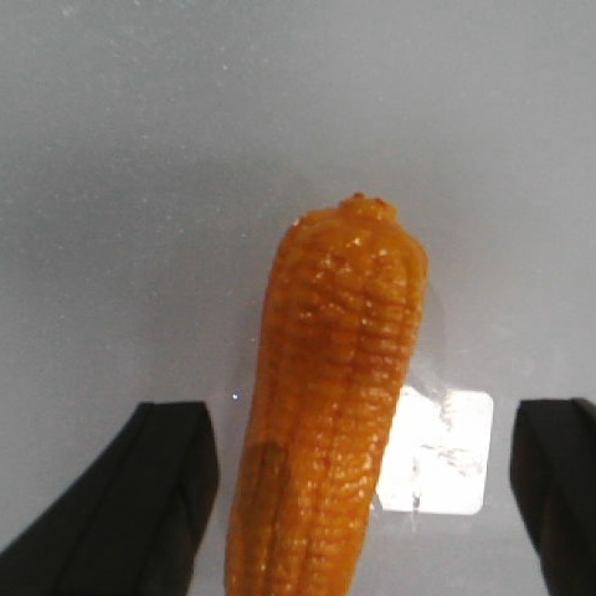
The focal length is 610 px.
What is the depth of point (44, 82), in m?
0.18
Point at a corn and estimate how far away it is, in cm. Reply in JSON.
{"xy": [345, 291], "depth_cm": 14.6}
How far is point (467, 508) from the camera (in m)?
0.20
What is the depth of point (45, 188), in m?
0.19
